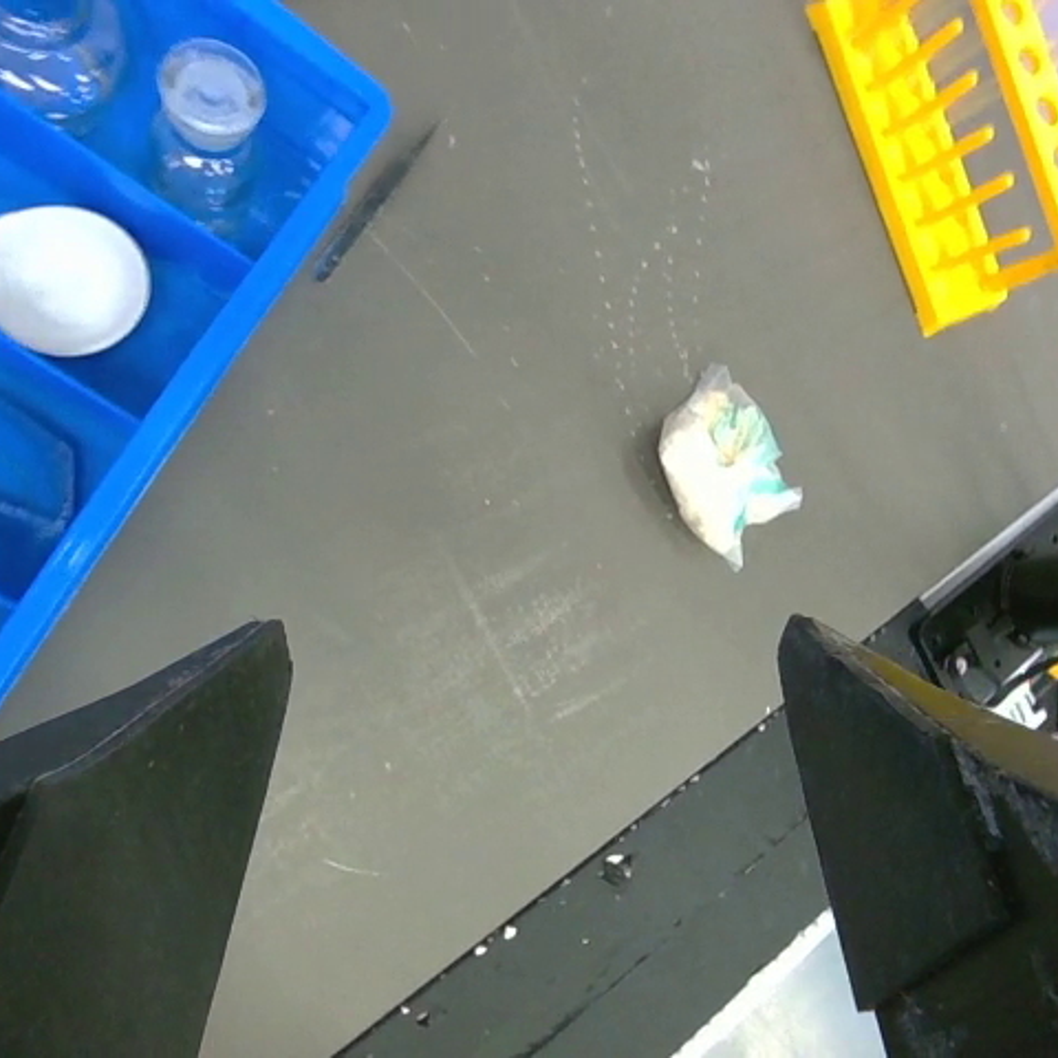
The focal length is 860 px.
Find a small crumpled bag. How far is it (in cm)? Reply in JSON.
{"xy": [730, 463], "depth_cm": 47.3}
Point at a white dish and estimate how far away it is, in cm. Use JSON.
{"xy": [62, 281], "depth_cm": 35.8}
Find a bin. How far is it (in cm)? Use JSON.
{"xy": [93, 514], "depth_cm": 30.3}
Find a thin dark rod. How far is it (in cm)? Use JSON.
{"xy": [375, 203], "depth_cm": 44.6}
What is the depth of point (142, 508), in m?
0.389
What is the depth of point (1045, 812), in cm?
7.1
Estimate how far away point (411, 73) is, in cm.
46.1
